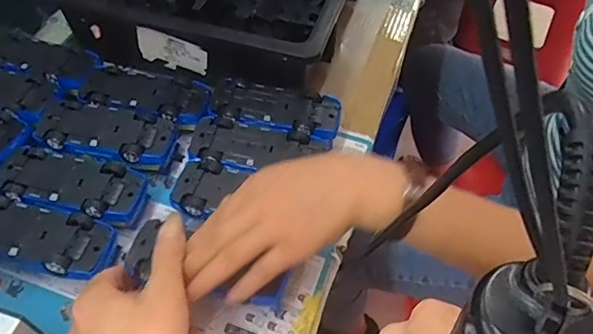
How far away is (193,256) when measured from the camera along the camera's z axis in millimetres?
358

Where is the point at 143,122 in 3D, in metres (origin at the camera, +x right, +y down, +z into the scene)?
(-0.149, -0.043, 0.486)

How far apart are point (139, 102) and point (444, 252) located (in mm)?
324

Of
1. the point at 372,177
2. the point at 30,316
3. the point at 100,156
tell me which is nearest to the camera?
the point at 372,177

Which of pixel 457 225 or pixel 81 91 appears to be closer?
pixel 457 225

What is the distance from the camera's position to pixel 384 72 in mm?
602

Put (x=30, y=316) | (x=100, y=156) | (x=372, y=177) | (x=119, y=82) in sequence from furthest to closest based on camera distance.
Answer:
1. (x=119, y=82)
2. (x=100, y=156)
3. (x=30, y=316)
4. (x=372, y=177)

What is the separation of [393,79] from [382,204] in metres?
0.291

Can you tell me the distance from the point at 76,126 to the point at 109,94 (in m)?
0.047

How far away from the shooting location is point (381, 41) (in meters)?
0.642

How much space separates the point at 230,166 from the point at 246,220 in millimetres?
117

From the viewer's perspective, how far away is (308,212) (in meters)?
0.347

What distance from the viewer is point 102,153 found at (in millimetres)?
466

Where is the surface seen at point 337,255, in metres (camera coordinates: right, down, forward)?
(0.036, 0.078, 0.443)

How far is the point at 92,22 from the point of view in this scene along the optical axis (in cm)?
54.4

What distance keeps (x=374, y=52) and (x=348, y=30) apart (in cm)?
4.5

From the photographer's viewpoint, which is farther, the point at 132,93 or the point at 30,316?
the point at 132,93

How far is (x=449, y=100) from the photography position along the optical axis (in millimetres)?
979

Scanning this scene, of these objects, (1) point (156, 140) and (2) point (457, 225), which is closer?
(2) point (457, 225)

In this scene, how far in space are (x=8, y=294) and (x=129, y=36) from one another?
283 mm

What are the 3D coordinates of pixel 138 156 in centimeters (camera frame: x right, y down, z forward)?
(-14.8, -1.0, 46.8)

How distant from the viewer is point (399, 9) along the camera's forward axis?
669 mm

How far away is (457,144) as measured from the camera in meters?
1.069
